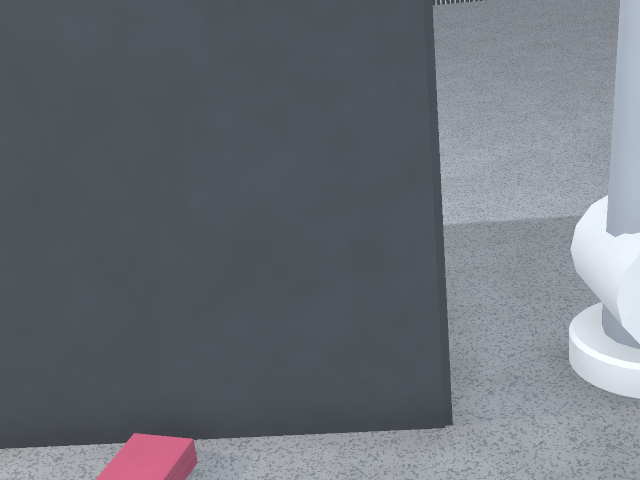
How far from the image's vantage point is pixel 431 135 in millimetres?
684

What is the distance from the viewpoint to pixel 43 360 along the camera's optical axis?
2.527 ft

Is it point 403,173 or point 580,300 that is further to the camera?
point 580,300

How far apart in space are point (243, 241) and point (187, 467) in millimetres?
186

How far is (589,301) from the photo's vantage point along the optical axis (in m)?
0.964

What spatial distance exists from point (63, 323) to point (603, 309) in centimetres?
46.6

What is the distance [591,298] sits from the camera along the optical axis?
3.181ft

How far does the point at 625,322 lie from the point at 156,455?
1.283ft

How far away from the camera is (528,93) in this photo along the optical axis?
1835 millimetres

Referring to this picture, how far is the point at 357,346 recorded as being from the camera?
0.748 m

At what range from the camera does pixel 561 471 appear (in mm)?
703

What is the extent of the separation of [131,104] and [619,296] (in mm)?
411

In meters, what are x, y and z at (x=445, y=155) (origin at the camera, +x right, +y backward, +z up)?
(0.202, -1.496, 0.136)

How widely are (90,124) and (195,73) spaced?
9.0cm

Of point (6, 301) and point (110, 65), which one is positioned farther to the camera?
point (6, 301)

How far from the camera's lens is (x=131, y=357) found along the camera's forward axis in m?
0.764

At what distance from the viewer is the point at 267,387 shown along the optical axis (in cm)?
76.7

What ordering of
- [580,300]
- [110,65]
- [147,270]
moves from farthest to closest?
1. [580,300]
2. [147,270]
3. [110,65]

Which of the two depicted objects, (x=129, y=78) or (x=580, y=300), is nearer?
(x=129, y=78)

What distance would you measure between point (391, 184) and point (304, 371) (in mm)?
175

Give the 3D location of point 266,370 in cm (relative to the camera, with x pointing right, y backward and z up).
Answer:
(-4.4, -76.1, -10.7)

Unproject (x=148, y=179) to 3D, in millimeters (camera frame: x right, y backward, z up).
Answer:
(-130, -706, 46)

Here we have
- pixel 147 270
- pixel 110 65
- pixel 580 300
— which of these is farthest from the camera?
pixel 580 300
